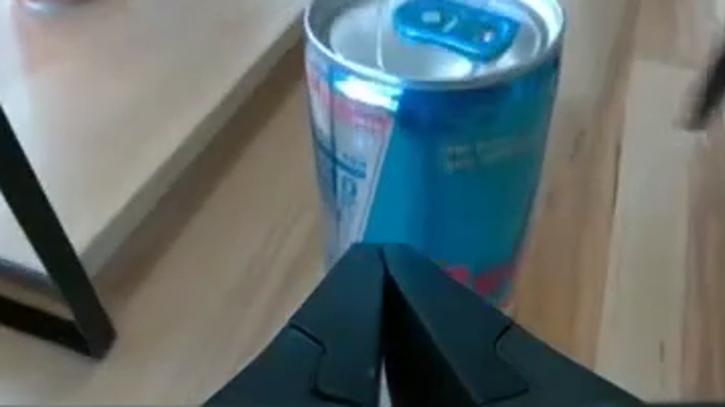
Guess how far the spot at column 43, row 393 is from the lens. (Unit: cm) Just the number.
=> 21.9
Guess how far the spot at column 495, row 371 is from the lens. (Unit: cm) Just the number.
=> 6.6
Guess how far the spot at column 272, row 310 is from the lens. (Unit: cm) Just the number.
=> 24.4
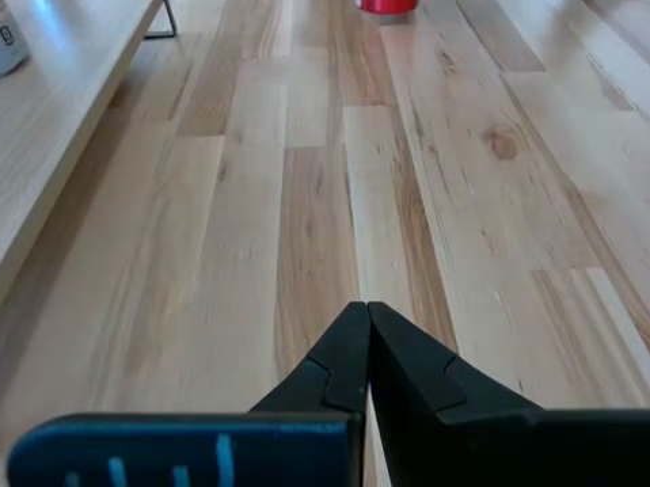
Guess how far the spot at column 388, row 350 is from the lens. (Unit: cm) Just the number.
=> 7.9
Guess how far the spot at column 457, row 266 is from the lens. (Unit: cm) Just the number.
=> 23.8
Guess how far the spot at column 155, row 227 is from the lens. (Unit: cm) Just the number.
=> 26.5
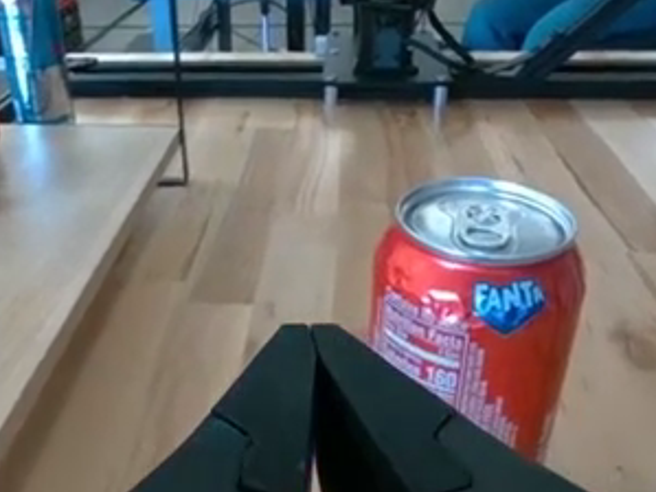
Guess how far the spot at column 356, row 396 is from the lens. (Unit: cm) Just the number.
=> 8.1
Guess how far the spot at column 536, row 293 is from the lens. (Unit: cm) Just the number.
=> 20.9
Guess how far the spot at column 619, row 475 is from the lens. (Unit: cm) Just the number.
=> 30.0
